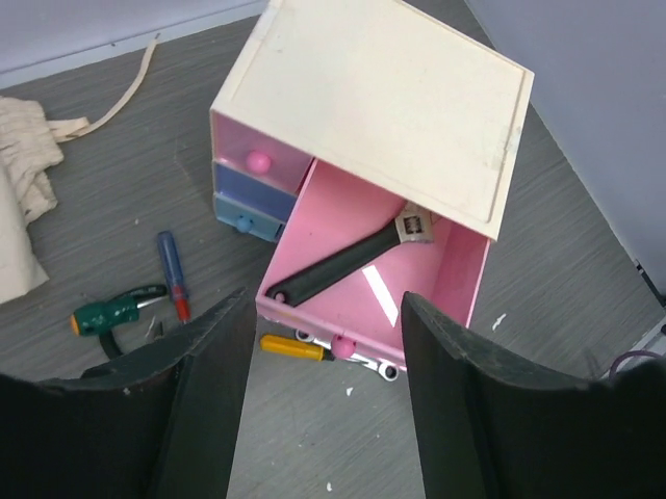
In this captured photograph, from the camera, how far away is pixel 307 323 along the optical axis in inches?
10.74

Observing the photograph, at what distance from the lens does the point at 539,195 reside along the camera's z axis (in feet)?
2.10

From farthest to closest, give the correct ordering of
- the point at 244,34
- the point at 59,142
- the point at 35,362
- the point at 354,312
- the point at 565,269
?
1. the point at 565,269
2. the point at 244,34
3. the point at 59,142
4. the point at 35,362
5. the point at 354,312

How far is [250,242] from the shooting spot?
503 mm

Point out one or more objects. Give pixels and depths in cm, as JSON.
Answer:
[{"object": "small pink drawer", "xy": [257, 162], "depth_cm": 31.3}, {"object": "beige cloth", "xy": [20, 198], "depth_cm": 42.8}, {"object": "black-handled adjustable wrench", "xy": [343, 261], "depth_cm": 34.3}, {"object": "chest", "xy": [385, 94], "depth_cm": 31.5}]

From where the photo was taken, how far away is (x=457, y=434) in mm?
86

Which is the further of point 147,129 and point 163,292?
point 147,129

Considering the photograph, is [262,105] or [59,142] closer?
[262,105]

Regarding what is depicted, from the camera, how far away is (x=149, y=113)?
50.8 cm

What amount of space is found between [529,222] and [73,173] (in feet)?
2.04

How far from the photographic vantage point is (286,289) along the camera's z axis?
327 millimetres

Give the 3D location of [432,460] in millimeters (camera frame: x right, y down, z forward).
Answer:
(26, 55, 106)

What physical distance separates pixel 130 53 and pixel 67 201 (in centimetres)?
21.2

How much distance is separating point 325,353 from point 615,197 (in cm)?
56.0

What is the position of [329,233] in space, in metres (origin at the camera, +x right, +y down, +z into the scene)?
(-0.003, -0.016, 0.354)

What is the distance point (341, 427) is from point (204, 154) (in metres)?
0.38

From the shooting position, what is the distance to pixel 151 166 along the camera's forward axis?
49.3 centimetres

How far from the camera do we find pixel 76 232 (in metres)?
0.45
